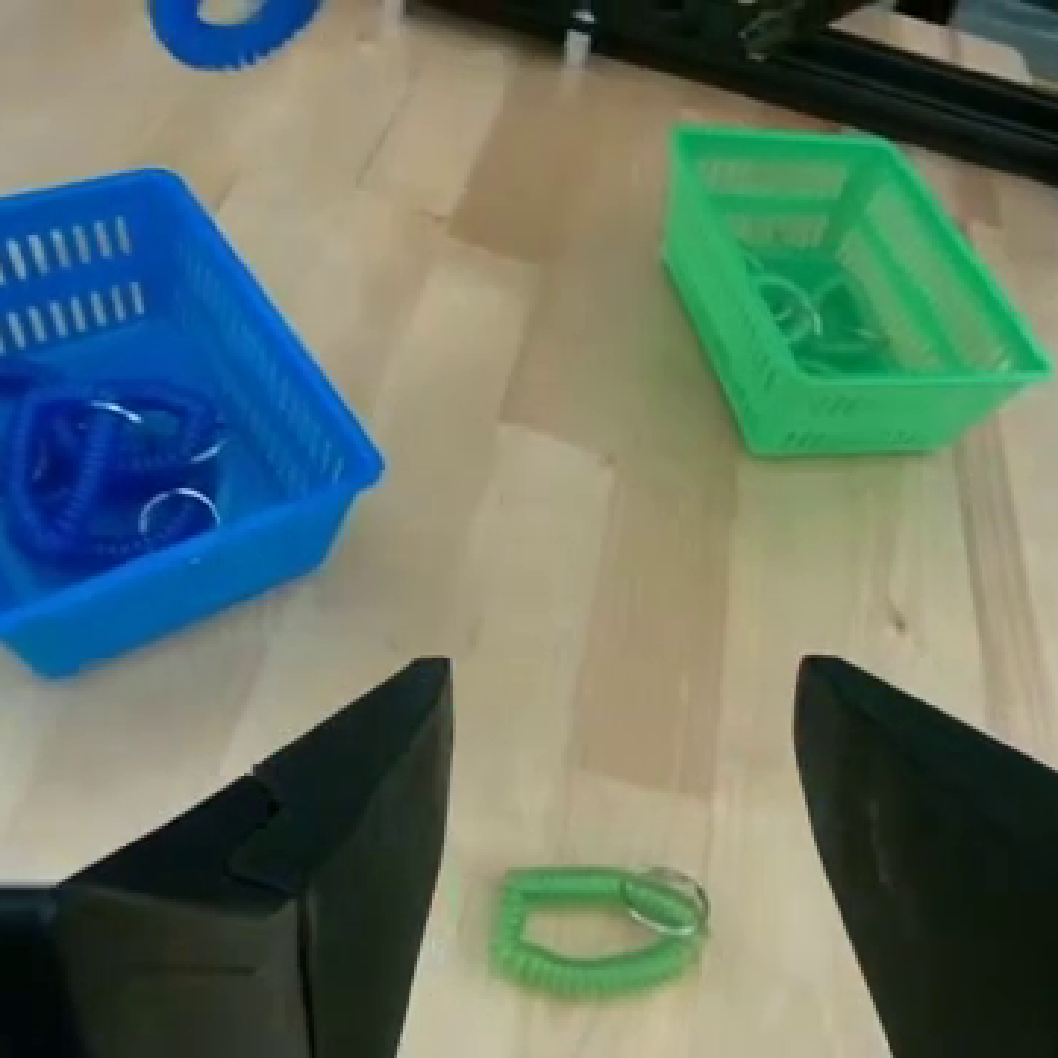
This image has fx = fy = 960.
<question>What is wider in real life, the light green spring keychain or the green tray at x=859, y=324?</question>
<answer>The green tray.</answer>
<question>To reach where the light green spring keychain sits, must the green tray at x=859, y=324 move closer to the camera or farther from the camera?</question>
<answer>Closer.</answer>
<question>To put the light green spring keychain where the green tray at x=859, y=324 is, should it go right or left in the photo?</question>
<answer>Right.</answer>
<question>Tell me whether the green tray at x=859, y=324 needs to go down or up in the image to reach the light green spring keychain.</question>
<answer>Down.</answer>
